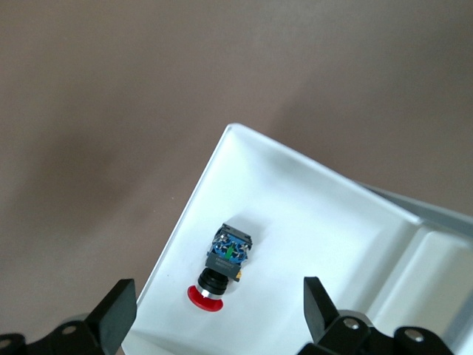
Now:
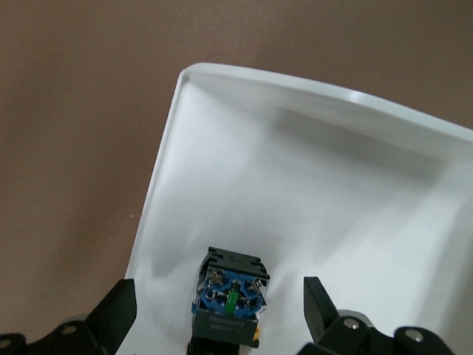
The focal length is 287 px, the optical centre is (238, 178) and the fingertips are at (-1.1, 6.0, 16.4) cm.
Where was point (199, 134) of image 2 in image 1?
[231, 161]
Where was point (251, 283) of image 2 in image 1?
[242, 245]
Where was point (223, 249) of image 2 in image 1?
[230, 226]
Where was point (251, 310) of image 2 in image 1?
[239, 260]
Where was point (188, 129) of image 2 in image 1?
[225, 157]
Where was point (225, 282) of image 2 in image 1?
[228, 241]
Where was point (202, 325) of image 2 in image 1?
[211, 261]
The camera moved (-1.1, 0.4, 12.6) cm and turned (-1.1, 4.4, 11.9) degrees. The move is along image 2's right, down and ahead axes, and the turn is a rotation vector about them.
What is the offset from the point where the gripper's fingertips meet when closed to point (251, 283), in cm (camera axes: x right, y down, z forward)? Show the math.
In image 1: (242, 245)
Lens distortion: small
Without the rotation = (242, 245) rotated by (1.1, -4.4, -11.9) degrees = (233, 239)
Parallax in y = 239 − 283 = -44 px
Pixels from centre = 239 − 178 = 61 px
Depth = (focal length × move down − pixels from centre × move ahead) / parallax = (287 × 0.4 − 61 × 12.6) / (-44) = (114.8 − 768.6) / (-44) = -653.8 / (-44) = 14.9 cm
Right of the camera = (x − centre x) × depth / focal length = (251 − 238) × 14.9 / 287 = 0.7 cm
Down from the camera = (y − centre y) × depth / focal length = (283 − 178) × 14.9 / 287 = 5.5 cm
From the fingertips = (right, down, depth) − fingertips = (0.7, 5.5, 14.9) − (-1.1, 6.0, 16.4) = (1.8, -0.5, -1.5) cm
Would closing now pinch that exact spot? yes
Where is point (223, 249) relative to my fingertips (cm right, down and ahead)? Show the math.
In image 1: (230, 226)
Lens distortion: small
Without the rotation = (230, 226) rotated by (1.1, -4.4, -11.9) degrees = (218, 223)
Parallax in y = 223 − 249 = -26 px
Pixels from centre = 223 − 178 = 45 px
Depth = (focal length × move down − pixels from centre × move ahead) / parallax = (287 × 0.4 − 45 × 12.6) / (-26) = (114.8 − 567) / (-26) = -452.2 / (-26) = 17.4 cm
Right of the camera = (x − centre x) × depth / focal length = (223 − 238) × 17.4 / 287 = -0.9 cm
Down from the camera = (y − centre y) × depth / focal length = (249 − 178) × 17.4 / 287 = 4.3 cm
From the fingertips = (right, down, depth) − fingertips = (-0.9, 4.3, 17.4) − (-1.1, 6.0, 16.4) = (0.2, -1.7, 1.0) cm
Would closing now pinch that exact spot? maybe
